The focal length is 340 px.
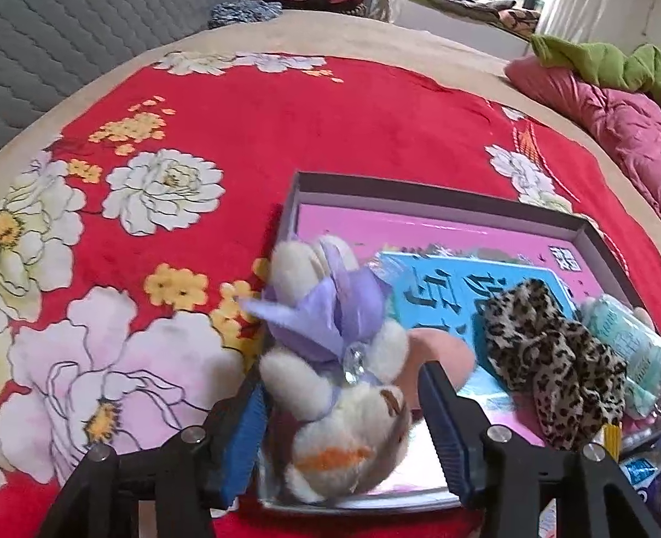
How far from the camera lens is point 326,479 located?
0.096 metres

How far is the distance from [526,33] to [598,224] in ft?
9.403

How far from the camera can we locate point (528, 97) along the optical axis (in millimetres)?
812

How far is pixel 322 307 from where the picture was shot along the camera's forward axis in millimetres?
107

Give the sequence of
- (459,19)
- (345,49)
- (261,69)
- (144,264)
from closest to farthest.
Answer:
(144,264), (261,69), (345,49), (459,19)

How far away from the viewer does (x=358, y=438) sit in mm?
99

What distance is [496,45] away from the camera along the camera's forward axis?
83.10 inches

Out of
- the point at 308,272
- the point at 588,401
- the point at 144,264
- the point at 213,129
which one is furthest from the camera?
the point at 213,129

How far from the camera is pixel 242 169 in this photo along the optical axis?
279mm

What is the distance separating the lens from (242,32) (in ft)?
2.435

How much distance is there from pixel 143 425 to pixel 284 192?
20.1 centimetres

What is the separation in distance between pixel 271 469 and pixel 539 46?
1.147 m

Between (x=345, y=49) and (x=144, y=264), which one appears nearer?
(x=144, y=264)

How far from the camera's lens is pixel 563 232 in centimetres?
28.7

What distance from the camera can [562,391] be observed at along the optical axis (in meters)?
0.147

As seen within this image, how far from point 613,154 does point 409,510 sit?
3.225 feet

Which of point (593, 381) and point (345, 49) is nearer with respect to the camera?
point (593, 381)

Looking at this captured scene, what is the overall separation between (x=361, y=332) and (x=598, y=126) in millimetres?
1030

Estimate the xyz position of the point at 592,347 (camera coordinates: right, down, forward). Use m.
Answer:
(0.145, 0.042, 0.141)

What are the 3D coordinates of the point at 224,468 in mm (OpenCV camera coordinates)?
(-25, 45, 64)

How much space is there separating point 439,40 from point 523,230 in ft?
4.463

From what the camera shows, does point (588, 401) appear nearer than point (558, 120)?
Yes

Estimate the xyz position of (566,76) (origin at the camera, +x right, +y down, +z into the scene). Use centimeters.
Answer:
(68.9, -58.8, 69.6)
